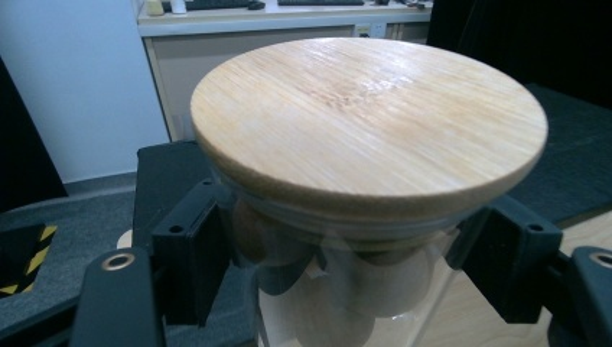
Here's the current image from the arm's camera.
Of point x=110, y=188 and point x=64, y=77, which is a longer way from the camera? point x=110, y=188
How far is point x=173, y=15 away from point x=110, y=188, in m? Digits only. 0.83
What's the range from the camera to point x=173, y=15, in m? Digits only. 1.21
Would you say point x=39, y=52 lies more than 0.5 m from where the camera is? Yes.
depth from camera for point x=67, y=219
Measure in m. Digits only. 1.32
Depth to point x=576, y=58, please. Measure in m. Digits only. 1.23
